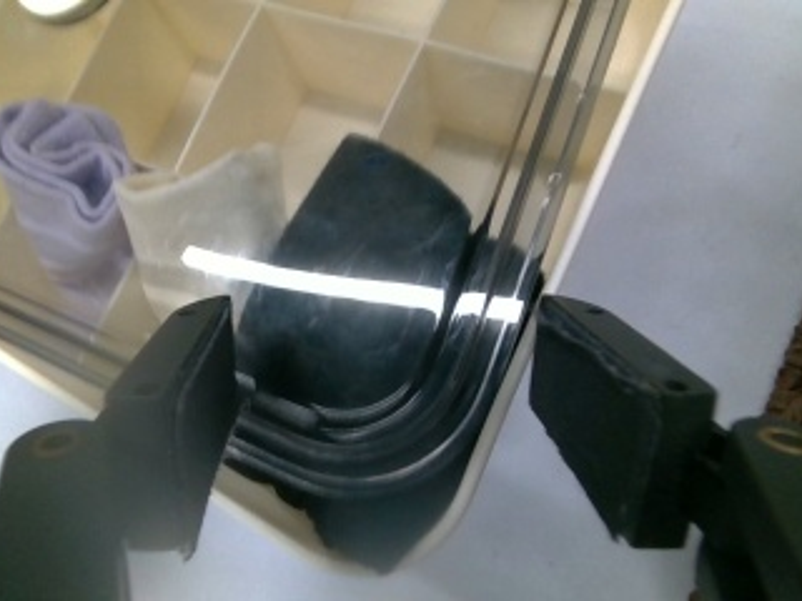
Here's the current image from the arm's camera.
Query: Pushing the lilac cloth near x=56, y=143 from its right side in the image, would it travel toward the edge or the middle of the photo? Format: JSON
Result: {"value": "the edge"}
Query: If this photo were cut into a left photo and a right photo, which one, left or right, would the lilac cloth near x=56, y=143 mostly be missing from? Format: JSON
Result: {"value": "right"}
